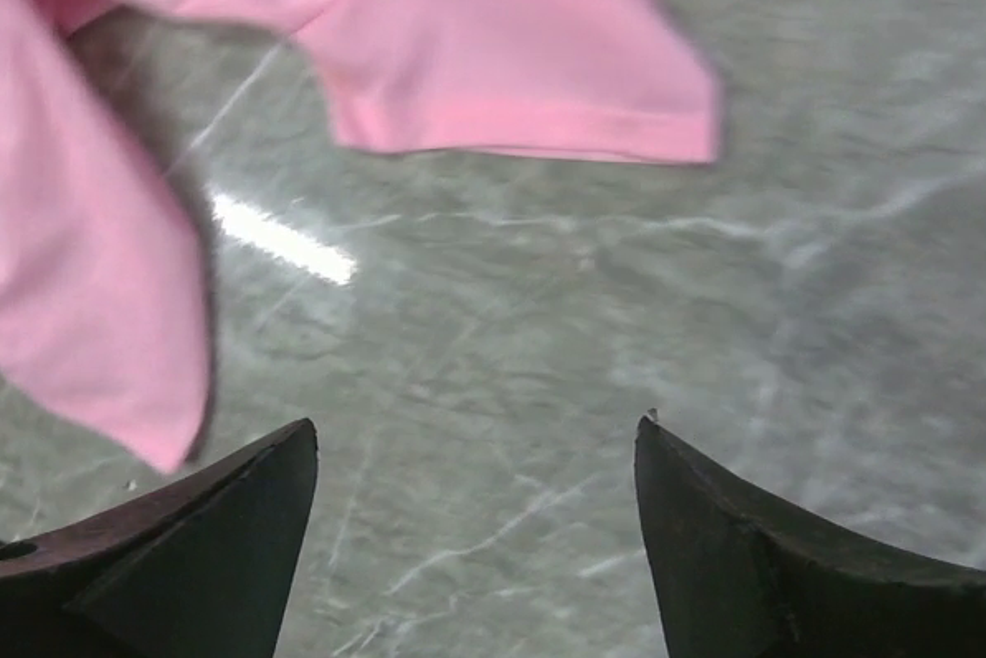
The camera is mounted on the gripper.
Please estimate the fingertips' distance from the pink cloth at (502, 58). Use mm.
174 mm

